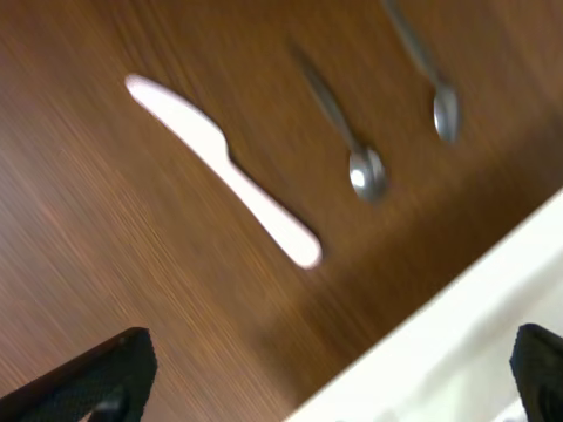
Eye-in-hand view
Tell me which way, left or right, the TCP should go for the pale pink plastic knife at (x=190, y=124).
With respect to the fingers, the pale pink plastic knife at (x=190, y=124) is located on the left.
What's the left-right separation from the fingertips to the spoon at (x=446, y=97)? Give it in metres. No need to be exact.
The left/right gap between the gripper fingers and the spoon at (x=446, y=97) measures 0.09 m to the right.
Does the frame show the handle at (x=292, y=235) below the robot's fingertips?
No.
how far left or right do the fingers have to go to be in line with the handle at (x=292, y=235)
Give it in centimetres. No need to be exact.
The lateral move that lines the hand up with the handle at (x=292, y=235) is 3 cm to the left.
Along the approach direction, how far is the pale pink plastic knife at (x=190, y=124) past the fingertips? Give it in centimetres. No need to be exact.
The approach depth from the fingertips to the pale pink plastic knife at (x=190, y=124) is about 20 cm.
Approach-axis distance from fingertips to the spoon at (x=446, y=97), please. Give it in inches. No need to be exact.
The spoon at (x=446, y=97) lies ahead of the gripper tips, along the gripper axis, by 9 in.
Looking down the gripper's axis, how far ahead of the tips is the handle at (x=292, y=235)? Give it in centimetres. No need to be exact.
The handle at (x=292, y=235) lies ahead of the gripper tips, along the gripper axis, by 17 cm.
